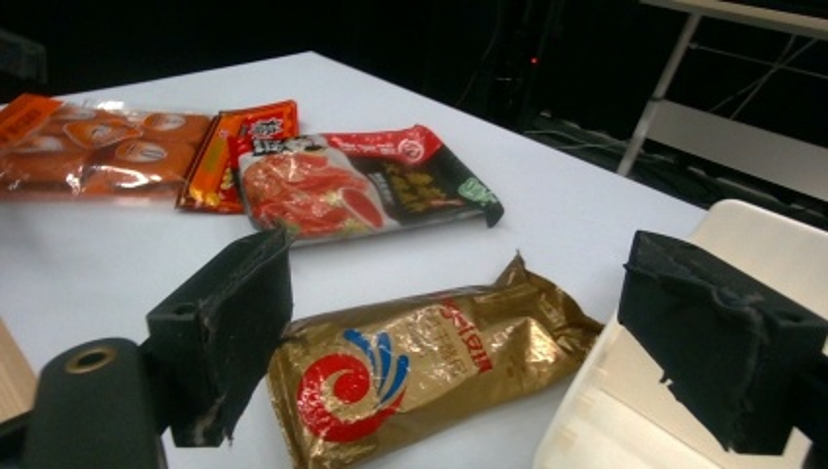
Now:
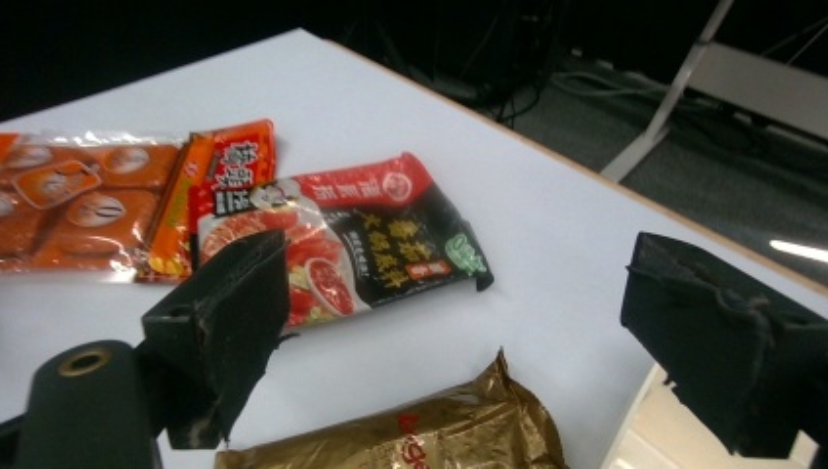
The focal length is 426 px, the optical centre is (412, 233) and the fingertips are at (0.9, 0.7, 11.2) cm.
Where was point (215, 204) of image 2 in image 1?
[253, 146]
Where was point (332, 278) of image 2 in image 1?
[363, 200]
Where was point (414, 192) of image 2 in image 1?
[426, 155]
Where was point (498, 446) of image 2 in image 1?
[526, 308]
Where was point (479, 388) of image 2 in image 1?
[498, 284]
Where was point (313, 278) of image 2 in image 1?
[345, 199]
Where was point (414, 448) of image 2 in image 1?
[451, 308]
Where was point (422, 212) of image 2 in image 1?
[435, 166]
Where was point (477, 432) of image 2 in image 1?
[505, 301]
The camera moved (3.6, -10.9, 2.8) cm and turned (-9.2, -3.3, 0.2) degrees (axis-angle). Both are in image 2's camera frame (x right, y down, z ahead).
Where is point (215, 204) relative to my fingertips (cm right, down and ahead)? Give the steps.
Match in image 1: (253, 146)
Lens distortion: small
Without the rotation = (253, 146) rotated by (9.2, 3.3, -0.2) degrees = (273, 75)
Disparity in y = 75 - 204 = -129 px
Pixels from centre = 75 - 233 = -158 px
Depth = (focal length * move down - pixels from centre * move ahead) / disparity = (426 * (-10.9) - (-158) * 2.8) / (-129) = (-4643.4 - (-442.4)) / (-129) = -4201 / (-129) = 32.6 cm
Right of the camera = (x - centre x) * depth / focal length = (215 - 412) * 32.6 / 426 = -15.1 cm
Down from the camera = (y - centre y) * depth / focal length = (204 - 233) * 32.6 / 426 = -2.2 cm
From the fingertips = (right, down, depth) - fingertips = (-15.1, -2.2, 32.6) - (0.9, 0.7, 11.2) = (-16.0, -2.9, 21.4) cm
Between the fingers? no
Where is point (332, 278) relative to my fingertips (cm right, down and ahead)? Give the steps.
Match in image 1: (363, 200)
Lens distortion: small
Without the rotation = (363, 200) rotated by (9.2, 3.3, -0.2) degrees = (387, 130)
Disparity in y = 130 - 278 = -148 px
Pixels from centre = 130 - 233 = -103 px
Depth = (focal length * move down - pixels from centre * move ahead) / disparity = (426 * (-10.9) - (-103) * 2.8) / (-148) = (-4643.4 - (-288.4)) / (-148) = -4355 / (-148) = 29.4 cm
Right of the camera = (x - centre x) * depth / focal length = (332 - 412) * 29.4 / 426 = -5.5 cm
Down from the camera = (y - centre y) * depth / focal length = (278 - 233) * 29.4 / 426 = 3.1 cm
From the fingertips = (right, down, depth) - fingertips = (-5.5, 3.1, 29.4) - (0.9, 0.7, 11.2) = (-6.4, 2.4, 18.2) cm
Between the fingers? no
